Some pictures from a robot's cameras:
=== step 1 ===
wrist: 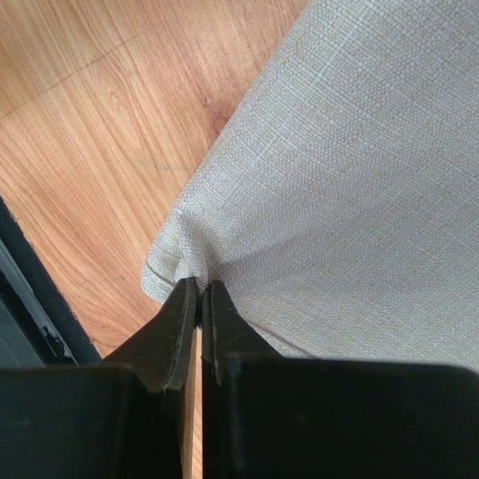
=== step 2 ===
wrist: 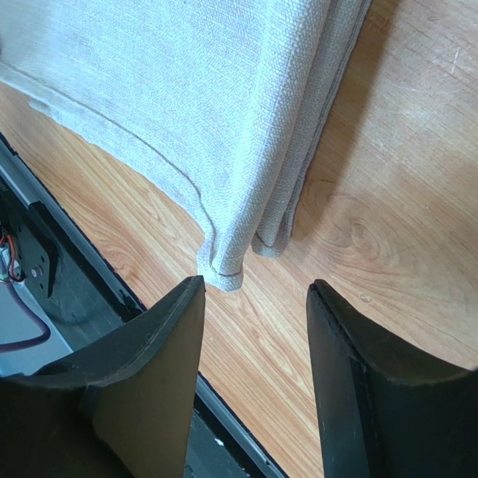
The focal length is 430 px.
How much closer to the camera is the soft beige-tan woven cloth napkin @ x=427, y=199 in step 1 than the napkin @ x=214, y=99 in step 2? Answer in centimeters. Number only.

4.8

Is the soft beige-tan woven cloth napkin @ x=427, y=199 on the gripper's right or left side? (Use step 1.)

right

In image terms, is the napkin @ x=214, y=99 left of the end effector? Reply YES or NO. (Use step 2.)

YES

